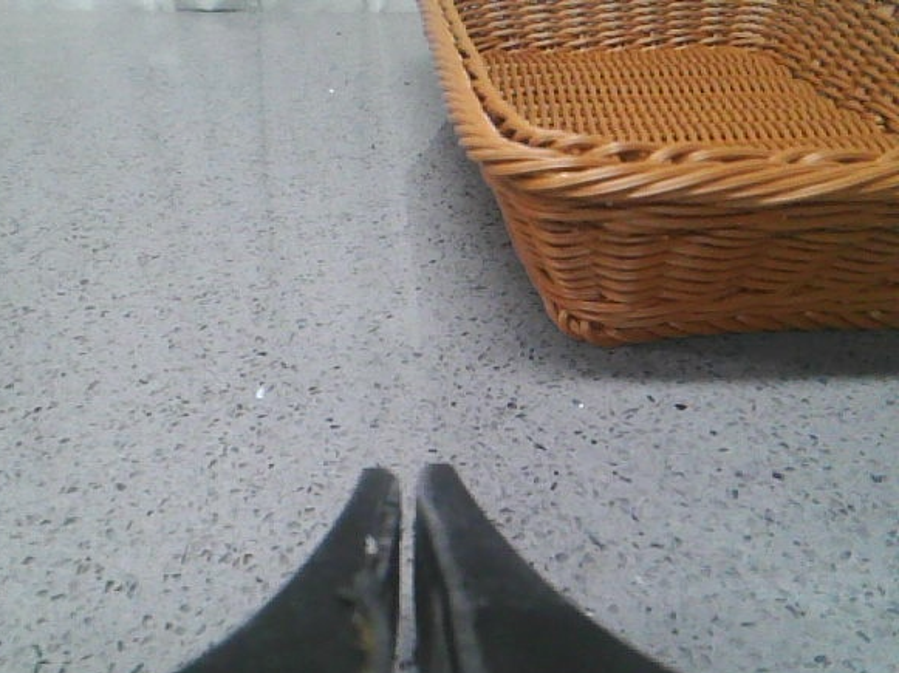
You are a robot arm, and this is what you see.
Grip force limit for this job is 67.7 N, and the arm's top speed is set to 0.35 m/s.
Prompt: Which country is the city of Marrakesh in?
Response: Marrakesh is in Morocco.

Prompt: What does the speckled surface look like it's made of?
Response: Speckled stone or terrazzo

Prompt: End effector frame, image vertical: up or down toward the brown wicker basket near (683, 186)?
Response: Up.

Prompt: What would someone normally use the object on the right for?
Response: It is normally used for holding, storing or carrying things such as bread or fruit.

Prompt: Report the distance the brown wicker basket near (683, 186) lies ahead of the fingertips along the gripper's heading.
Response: 70 mm.

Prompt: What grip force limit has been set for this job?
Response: The grip force limit is set to 67.7 N.

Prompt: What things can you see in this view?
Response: I can see a brown woven basket on a speckled grey surface, with dark gripper fingers at the bottom edge.

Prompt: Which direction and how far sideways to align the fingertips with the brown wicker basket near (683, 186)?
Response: 62 mm right.

